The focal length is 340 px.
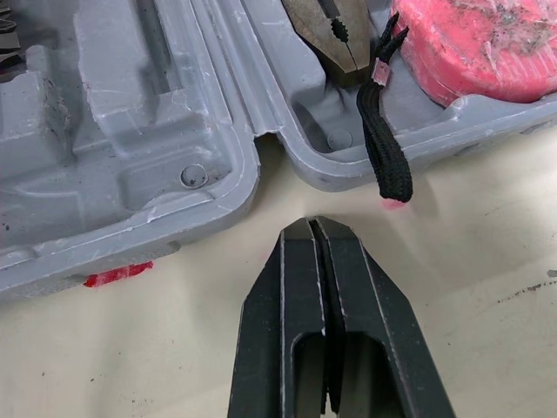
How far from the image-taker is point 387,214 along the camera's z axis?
0.340 feet

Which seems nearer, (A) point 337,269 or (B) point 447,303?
(A) point 337,269

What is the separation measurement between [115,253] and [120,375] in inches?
1.39

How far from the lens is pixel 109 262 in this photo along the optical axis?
8.4 cm

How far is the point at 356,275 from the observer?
7.0 cm

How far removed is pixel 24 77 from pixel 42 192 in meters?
0.03

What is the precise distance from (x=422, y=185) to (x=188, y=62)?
0.08m

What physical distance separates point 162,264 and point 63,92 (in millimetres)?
65

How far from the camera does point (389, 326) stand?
6.0cm

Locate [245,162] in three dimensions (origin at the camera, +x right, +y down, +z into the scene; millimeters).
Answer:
(-8, -12, 87)

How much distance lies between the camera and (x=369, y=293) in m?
0.07

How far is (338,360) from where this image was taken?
61mm

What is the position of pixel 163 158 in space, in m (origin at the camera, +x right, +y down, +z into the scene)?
(-0.036, -0.016, 0.107)

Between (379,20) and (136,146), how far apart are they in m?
0.10

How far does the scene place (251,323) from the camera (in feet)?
0.20

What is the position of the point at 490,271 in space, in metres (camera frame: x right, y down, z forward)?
(0.064, 0.019, 0.099)

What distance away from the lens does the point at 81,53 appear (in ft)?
0.34

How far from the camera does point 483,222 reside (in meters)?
0.10

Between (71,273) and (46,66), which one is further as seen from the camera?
(46,66)

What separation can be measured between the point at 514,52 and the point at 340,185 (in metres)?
0.07

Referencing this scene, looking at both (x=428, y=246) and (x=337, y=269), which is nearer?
(x=337, y=269)
